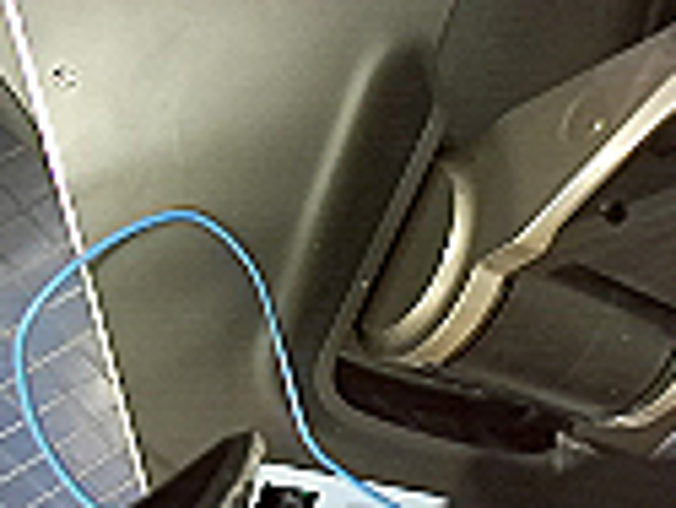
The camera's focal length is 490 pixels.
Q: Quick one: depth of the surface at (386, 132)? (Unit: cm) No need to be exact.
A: approximately 28cm
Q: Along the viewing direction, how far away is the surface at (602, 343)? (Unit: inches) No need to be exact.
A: approximately 10in
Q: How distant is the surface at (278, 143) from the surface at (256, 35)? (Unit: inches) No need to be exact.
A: approximately 2in
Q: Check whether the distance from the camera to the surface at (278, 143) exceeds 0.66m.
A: no
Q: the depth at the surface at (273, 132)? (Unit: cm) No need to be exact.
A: approximately 27cm
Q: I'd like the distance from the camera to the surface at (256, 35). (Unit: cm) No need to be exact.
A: approximately 27cm
